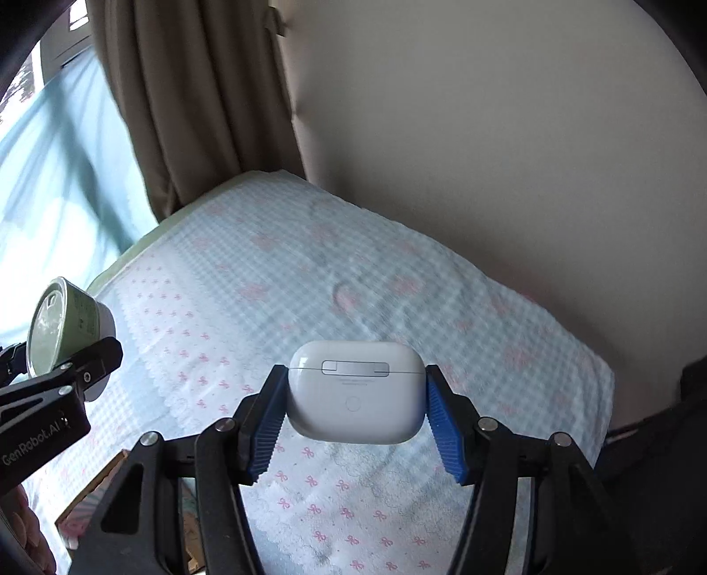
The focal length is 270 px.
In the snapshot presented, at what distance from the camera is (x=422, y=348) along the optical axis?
0.370 meters

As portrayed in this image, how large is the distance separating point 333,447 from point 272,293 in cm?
25.9

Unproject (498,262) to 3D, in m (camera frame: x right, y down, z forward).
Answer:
(0.334, -0.094, 0.558)

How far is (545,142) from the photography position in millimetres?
311

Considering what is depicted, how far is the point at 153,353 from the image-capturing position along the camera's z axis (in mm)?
374

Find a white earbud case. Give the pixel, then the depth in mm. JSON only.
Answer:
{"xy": [356, 392], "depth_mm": 101}

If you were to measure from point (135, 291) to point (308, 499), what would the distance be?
1.751 feet

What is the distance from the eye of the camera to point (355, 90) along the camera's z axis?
0.493m

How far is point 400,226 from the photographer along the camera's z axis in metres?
0.520

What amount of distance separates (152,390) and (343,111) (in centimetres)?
73.4

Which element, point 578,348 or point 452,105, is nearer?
point 578,348

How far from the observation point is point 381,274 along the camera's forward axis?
44.4 centimetres

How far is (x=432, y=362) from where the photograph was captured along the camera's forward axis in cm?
35.7

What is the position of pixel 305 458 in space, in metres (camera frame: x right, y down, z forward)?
(-0.061, 0.196, 0.299)

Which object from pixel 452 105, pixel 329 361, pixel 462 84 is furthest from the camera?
pixel 452 105

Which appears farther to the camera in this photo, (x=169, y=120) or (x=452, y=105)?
(x=169, y=120)

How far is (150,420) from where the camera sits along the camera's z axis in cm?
30.9

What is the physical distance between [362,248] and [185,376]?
0.371 metres
